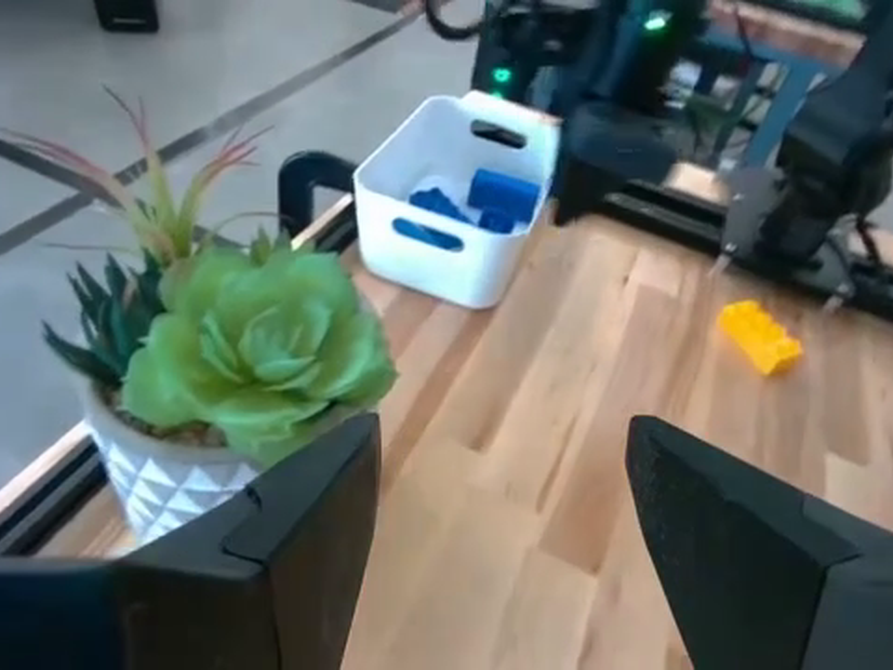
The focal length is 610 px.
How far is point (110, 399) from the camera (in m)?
0.237
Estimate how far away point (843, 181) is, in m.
0.510
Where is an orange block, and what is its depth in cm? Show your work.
Location: (773, 350)
Endpoints: (729, 306), (789, 366)
Span in the image = √((789 - 729)² + (366 - 306)²) = 85 px
Actual span ≈ 7.0 cm
Distance from the camera = focal length × actual span / span in the image = 610 × 7.0 / 85 = 50.2 cm
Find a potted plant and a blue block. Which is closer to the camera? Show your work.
Potted plant: at (229, 356), depth ≈ 22.0 cm
Blue block: at (503, 194), depth ≈ 55.7 cm
Compare the depths: 22.0 < 55.7
Closer: potted plant
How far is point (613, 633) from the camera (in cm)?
32.4
